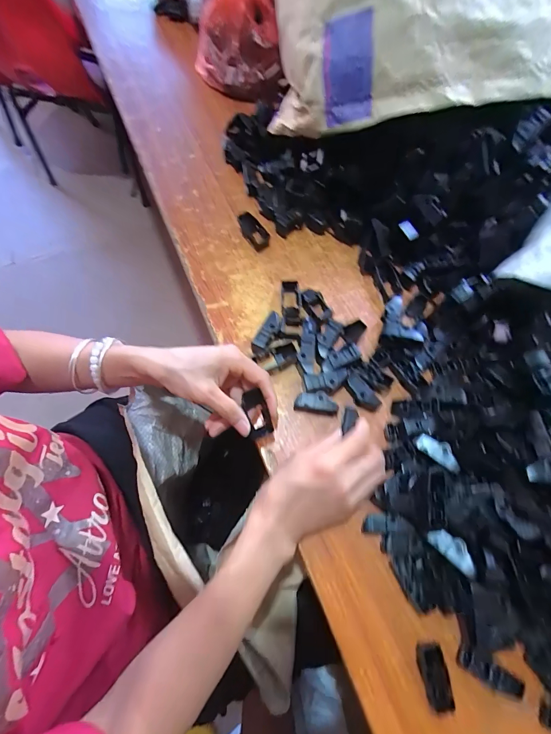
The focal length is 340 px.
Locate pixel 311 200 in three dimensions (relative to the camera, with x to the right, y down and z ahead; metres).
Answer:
(0.046, -0.215, 0.433)

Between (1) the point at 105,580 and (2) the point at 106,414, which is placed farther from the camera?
(2) the point at 106,414

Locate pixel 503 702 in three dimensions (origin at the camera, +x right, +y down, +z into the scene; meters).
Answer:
(0.188, 0.277, 0.277)

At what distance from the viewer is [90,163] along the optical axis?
4.043 feet

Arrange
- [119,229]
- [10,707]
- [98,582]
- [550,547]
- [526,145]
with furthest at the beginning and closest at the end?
[119,229], [526,145], [98,582], [550,547], [10,707]

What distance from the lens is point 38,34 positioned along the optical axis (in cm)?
75.7

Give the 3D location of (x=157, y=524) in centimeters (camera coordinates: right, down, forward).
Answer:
(-11.4, 15.2, 32.6)

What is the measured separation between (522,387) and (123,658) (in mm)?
452

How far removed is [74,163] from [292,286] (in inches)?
50.13

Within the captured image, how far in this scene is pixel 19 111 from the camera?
3.372 ft

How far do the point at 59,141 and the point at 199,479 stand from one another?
4.215 ft

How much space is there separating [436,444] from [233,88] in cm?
60.7

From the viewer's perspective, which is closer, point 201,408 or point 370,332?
point 370,332

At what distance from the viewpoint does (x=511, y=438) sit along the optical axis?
0.305 metres

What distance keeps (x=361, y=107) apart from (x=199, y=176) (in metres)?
0.234

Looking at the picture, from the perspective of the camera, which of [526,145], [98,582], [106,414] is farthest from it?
[106,414]

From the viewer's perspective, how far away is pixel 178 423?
0.479 metres

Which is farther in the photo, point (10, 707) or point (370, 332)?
point (370, 332)

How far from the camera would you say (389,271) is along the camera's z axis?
42.2 centimetres

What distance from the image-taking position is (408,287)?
0.428m

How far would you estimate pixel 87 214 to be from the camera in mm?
1240

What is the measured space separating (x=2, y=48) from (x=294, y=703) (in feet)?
5.021

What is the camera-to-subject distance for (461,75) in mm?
349
